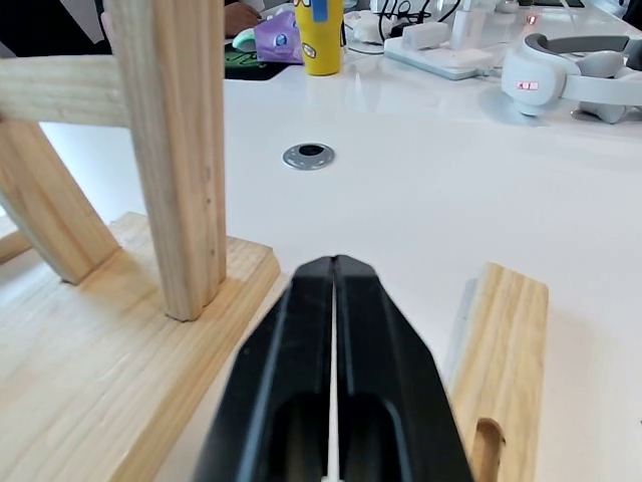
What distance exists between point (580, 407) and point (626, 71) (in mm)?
480

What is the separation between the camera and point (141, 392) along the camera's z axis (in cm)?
14.3

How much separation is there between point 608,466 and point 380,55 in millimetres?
733

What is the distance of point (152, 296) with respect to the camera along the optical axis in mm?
181

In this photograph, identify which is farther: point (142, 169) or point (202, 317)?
point (202, 317)

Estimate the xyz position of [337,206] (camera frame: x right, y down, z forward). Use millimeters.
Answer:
(11, -45, 278)

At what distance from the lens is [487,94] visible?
0.456m

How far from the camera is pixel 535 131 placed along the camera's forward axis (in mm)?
360

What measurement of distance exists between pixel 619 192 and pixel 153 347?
379mm

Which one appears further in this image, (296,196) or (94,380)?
(296,196)

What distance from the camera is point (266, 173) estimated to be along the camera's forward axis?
32.6cm

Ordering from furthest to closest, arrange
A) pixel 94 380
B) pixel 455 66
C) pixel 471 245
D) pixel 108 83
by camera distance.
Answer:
pixel 455 66 → pixel 471 245 → pixel 94 380 → pixel 108 83

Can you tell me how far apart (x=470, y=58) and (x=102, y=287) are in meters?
0.605

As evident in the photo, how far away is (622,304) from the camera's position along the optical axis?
0.186 meters

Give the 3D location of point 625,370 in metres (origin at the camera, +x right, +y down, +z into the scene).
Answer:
(0.158, 0.060, 0.158)

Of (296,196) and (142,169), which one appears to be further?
(296,196)

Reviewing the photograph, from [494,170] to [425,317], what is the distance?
7.87 inches

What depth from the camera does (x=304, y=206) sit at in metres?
0.281

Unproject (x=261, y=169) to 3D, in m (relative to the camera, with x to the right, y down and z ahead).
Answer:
(-0.071, -0.095, 0.334)

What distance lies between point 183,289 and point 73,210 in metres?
0.095

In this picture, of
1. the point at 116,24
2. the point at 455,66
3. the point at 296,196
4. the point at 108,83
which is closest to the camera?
the point at 116,24

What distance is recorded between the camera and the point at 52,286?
0.632ft

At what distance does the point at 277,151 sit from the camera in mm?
361
